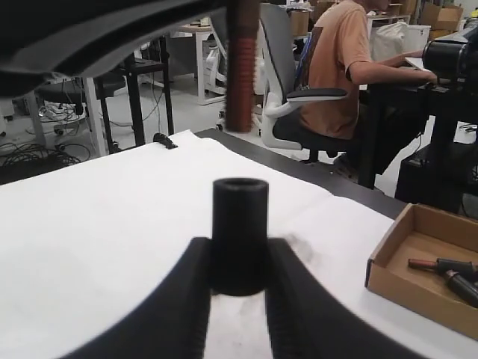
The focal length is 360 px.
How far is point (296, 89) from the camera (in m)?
1.725
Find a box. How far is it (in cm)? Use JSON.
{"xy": [427, 233], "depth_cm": 50.1}
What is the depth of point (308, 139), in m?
1.747
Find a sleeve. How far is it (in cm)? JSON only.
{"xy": [354, 48], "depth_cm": 138.8}
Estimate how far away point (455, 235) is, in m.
0.481
